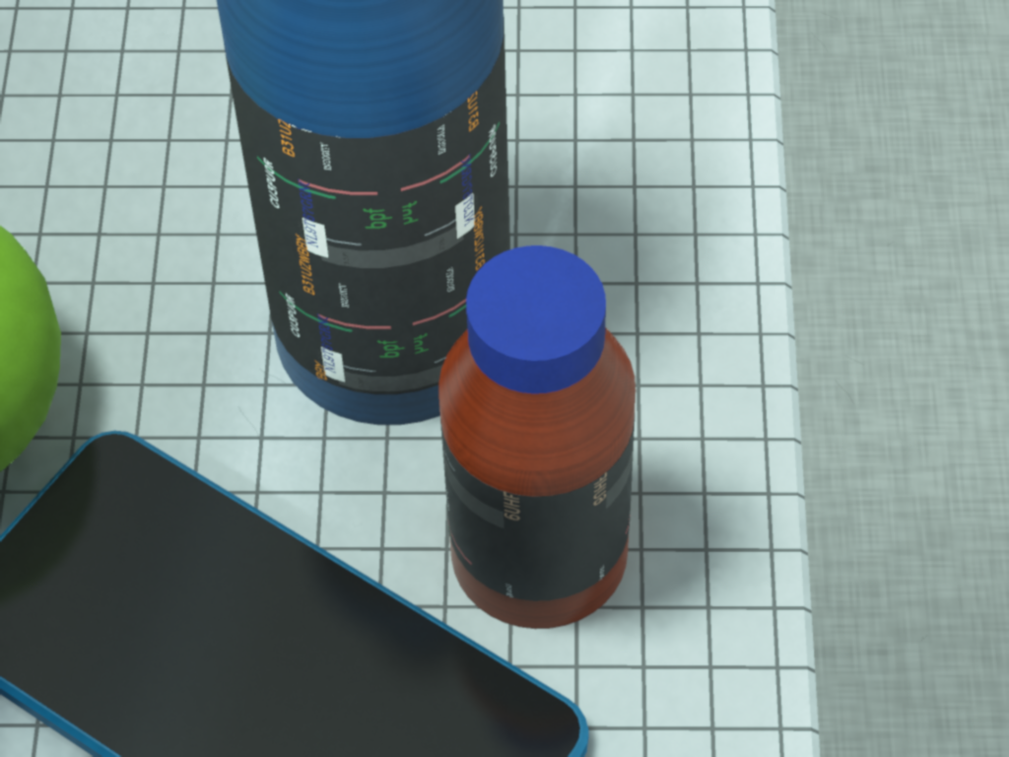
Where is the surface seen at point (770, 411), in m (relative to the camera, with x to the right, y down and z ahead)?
(0.069, 0.009, 0.644)

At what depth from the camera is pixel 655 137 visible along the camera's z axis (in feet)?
2.275

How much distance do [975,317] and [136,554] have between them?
124.5 centimetres

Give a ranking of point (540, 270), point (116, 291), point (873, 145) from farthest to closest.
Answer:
point (873, 145)
point (116, 291)
point (540, 270)

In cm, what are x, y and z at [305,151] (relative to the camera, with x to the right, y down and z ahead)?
(-4.4, -5.1, 55.1)

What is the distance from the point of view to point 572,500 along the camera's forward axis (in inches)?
22.06

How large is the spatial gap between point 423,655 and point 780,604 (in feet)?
0.295

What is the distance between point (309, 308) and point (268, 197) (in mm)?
38

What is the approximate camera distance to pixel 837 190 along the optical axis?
1.844 meters

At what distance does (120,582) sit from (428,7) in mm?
174

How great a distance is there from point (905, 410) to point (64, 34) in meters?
1.106

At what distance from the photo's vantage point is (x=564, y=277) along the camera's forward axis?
21.02 inches

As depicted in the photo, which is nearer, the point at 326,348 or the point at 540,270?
the point at 540,270

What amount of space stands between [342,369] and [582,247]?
8.6 centimetres

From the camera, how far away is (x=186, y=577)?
0.611 m

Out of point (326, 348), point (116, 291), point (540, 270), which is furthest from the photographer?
point (116, 291)

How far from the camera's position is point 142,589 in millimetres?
609

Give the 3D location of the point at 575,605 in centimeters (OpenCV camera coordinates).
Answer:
(1.7, 5.5, 60.4)

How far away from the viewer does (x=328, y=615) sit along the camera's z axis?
60.5cm

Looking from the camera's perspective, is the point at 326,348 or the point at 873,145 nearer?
the point at 326,348

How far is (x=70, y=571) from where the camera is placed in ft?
2.010

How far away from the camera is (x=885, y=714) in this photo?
1613 mm
